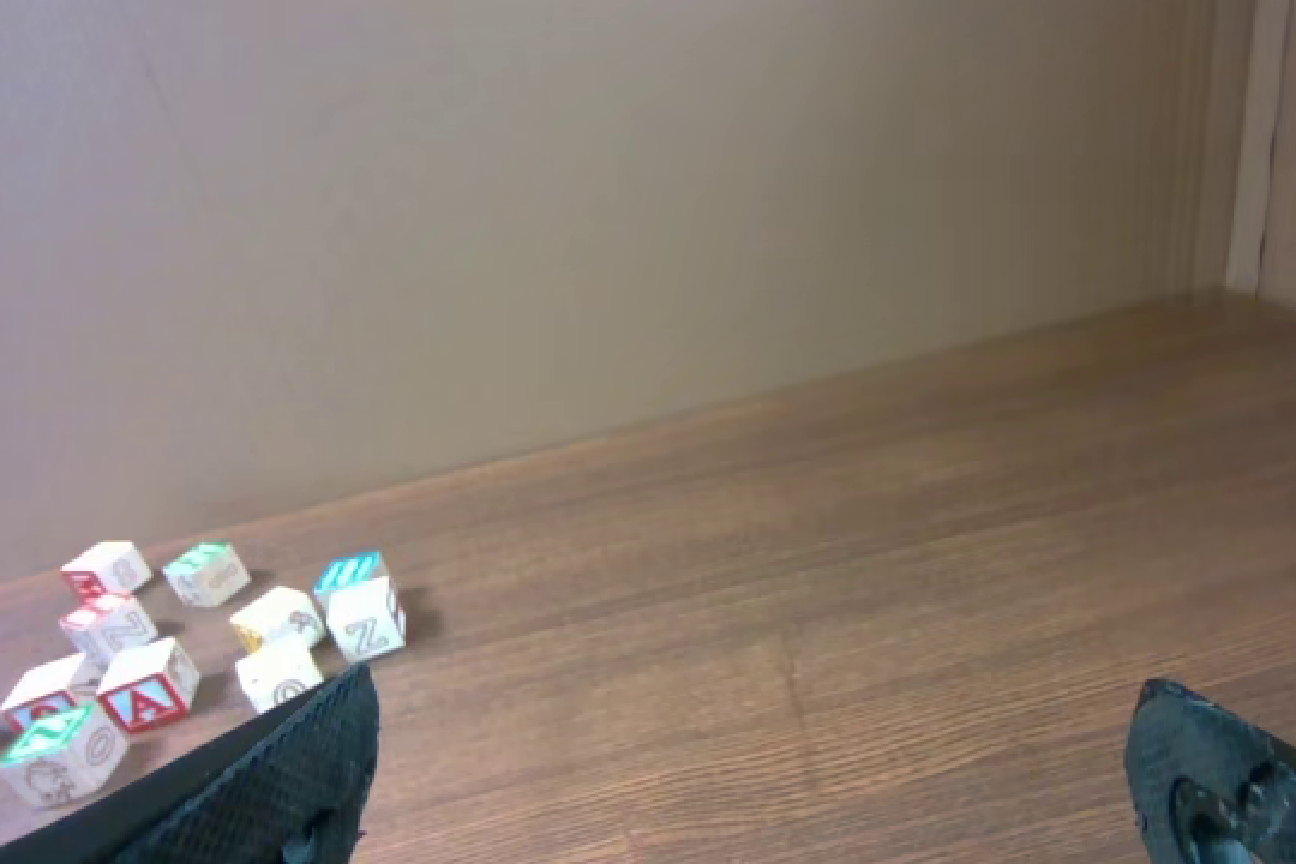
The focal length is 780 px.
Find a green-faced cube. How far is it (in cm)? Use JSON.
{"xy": [210, 574], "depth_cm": 49.2}
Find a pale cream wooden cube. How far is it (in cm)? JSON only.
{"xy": [58, 685], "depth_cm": 39.6}
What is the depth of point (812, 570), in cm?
42.3
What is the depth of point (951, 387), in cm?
60.2
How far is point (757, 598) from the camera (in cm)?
41.0
